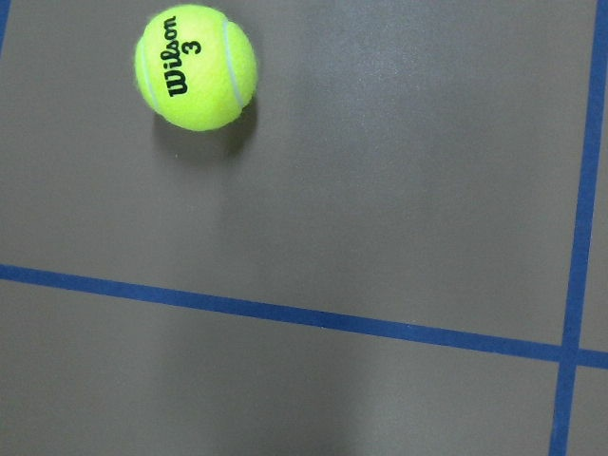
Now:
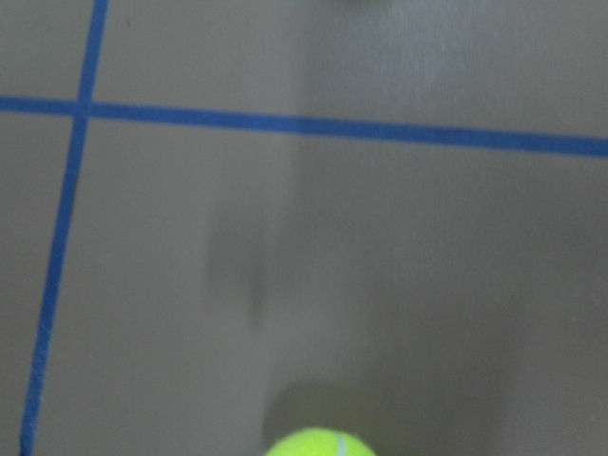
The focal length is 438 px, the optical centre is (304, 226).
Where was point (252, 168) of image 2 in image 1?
[103, 329]
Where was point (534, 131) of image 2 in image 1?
[335, 311]
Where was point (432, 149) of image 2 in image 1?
[254, 321]
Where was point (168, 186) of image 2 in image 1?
[31, 340]
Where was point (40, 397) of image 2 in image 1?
out of view
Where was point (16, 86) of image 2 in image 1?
out of view
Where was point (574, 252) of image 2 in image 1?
[362, 414]
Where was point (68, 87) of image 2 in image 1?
out of view
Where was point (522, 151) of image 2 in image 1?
[325, 327]
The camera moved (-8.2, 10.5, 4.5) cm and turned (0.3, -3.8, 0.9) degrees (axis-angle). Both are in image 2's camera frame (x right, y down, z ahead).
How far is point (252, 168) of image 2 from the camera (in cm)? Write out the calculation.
Match in image 1: (103, 329)
Lens distortion: small
Without the rotation = (103, 329) rotated by (-0.3, 3.8, -0.9) degrees = (139, 331)
Parallax in y = 331 - 168 = 163 px
Pixels from centre = 331 - 226 = 105 px
Depth = (focal length · move down - pixels from centre · move ahead) / parallax = (438 · 10.5 - 105 · 4.5) / 163 = (4599 - 472.5) / 163 = 4126.5 / 163 = 25.3 cm
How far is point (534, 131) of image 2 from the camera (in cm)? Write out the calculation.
Match in image 1: (335, 311)
Lens distortion: small
Without the rotation = (335, 311) rotated by (-0.3, 3.8, -0.9) degrees = (366, 313)
Parallax in y = 313 - 131 = 182 px
Pixels from centre = 313 - 226 = 87 px
Depth = (focal length · move down - pixels from centre · move ahead) / parallax = (438 · 10.5 - 87 · 4.5) / 182 = (4599 - 391.5) / 182 = 4207.5 / 182 = 23.1 cm
